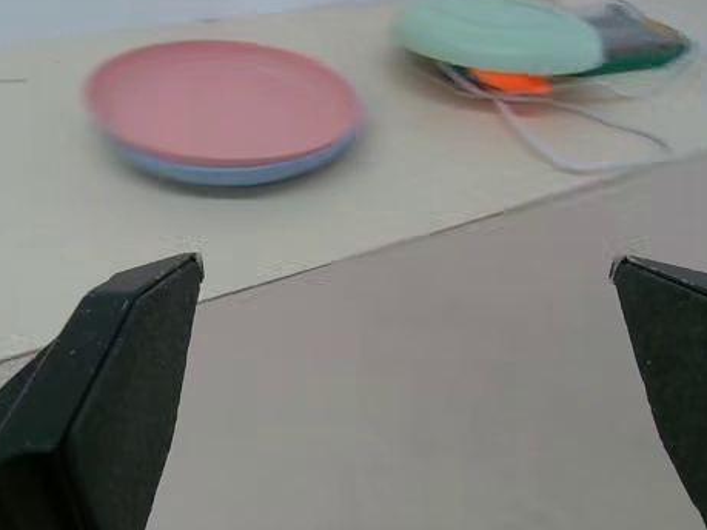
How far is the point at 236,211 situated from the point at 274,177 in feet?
0.104

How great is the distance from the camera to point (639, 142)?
48.1 centimetres

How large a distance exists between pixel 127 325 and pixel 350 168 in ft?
1.165

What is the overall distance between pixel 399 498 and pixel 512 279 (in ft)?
0.498

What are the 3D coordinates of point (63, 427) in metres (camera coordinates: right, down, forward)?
(-0.028, 0.016, 0.060)

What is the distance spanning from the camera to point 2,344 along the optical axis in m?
0.281

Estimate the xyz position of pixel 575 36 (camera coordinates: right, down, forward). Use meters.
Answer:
(0.195, -0.201, 0.519)

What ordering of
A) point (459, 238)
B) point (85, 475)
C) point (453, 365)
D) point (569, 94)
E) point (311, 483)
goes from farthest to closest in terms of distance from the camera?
point (569, 94) → point (459, 238) → point (453, 365) → point (311, 483) → point (85, 475)

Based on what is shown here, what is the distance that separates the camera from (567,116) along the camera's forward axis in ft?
1.664

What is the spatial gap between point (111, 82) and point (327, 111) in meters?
0.155

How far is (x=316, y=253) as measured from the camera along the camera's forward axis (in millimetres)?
347

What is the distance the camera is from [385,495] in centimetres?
23.5

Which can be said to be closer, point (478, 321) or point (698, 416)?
point (698, 416)

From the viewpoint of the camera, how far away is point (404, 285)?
0.331 m

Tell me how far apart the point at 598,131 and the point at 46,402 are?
1.650ft

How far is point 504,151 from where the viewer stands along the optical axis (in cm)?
45.4

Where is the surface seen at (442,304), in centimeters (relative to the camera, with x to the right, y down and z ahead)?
(4.7, 2.1, 32.1)

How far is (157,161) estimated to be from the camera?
36.6cm

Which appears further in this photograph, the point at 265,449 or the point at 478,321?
the point at 478,321

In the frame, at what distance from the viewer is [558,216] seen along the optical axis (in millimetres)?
394

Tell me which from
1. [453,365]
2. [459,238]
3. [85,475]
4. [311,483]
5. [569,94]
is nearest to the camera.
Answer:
[85,475]

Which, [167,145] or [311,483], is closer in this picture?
[311,483]

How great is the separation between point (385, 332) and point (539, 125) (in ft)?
0.904
